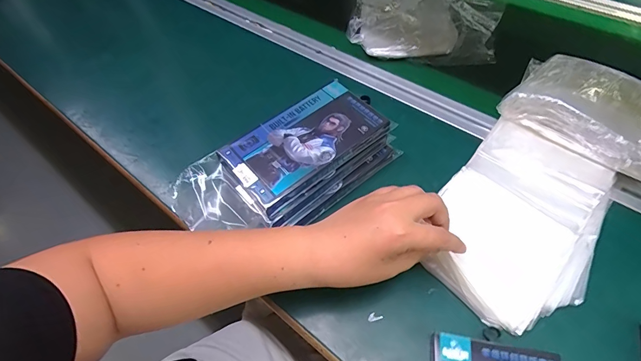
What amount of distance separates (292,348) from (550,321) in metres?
0.292

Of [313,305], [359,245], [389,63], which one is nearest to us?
[359,245]

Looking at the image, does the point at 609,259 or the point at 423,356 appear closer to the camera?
the point at 423,356

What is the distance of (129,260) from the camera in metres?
0.277

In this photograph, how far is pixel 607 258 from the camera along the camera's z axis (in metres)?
0.332

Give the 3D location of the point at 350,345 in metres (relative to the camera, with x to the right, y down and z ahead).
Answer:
(0.026, 0.143, 0.308)

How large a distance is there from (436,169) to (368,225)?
0.544 feet

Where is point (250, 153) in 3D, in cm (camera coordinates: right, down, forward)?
(-7.3, -2.9, 37.3)

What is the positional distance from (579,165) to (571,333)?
176 mm

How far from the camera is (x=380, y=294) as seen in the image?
0.333 meters

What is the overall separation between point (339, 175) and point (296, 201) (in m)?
0.055

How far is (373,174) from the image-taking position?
401 millimetres

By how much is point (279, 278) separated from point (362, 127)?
18.2cm

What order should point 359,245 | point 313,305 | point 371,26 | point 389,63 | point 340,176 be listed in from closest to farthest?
point 359,245
point 313,305
point 340,176
point 371,26
point 389,63

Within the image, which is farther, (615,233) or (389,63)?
(389,63)

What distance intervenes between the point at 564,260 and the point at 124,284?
0.373 meters

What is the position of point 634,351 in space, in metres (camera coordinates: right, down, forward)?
(0.255, 0.139, 0.289)

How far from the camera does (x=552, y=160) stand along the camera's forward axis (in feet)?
1.263

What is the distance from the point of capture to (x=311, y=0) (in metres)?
0.888

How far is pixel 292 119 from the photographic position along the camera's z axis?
0.395 m

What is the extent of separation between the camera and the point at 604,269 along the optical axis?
32.6 cm

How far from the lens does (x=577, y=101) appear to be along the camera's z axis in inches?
14.76
